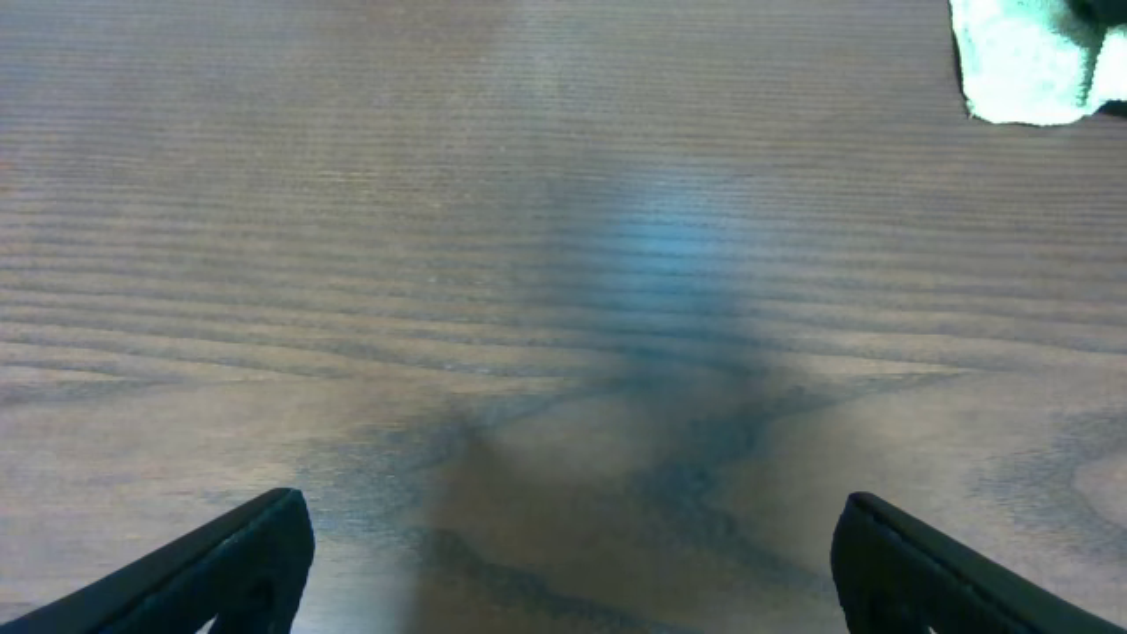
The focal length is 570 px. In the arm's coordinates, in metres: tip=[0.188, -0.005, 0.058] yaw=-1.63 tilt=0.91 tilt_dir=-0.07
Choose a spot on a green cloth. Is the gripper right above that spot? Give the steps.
Green cloth: pixel (1043, 58)
Going straight down, the gripper lands at: (558, 550)
Offset right in the picture ≈ 0.206 m
Offset up in the picture ≈ 0.199 m
Picture right, in the arm's axes = (cos(yaw), sin(yaw)) = (cos(-1.63), sin(-1.63)) = (-0.059, -0.998)
Picture up, in the arm's axes = (-sin(yaw), cos(yaw)) = (0.998, -0.059)
Move = offset right × picture right + offset up × picture up = 0.206 × (-0.059, -0.998) + 0.199 × (0.998, -0.059) = (0.186, -0.217) m
Goal = tip + move = (0.188, -0.005) + (0.186, -0.217) = (0.374, -0.222) m
Distance to move = √(0.186² + (-0.217)²) = 0.286 m
Lined up (within 0.02 m)? 0.286 ≥ 0.02, so no
